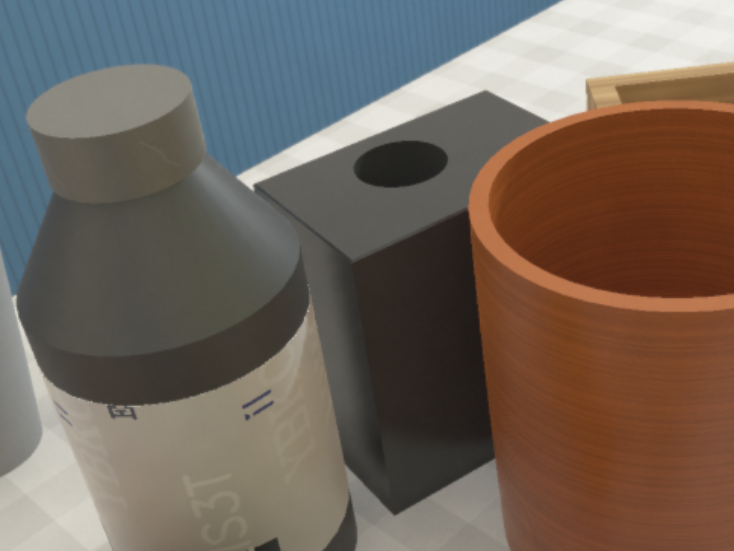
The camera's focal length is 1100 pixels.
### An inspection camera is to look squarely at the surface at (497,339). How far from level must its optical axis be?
Roughly 1°.

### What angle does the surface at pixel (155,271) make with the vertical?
Roughly 33°.

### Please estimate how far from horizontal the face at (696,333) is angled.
Roughly 90°.

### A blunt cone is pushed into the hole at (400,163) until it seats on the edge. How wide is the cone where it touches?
Roughly 0.023 m.

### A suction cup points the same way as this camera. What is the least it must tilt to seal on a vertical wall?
Roughly 34°.

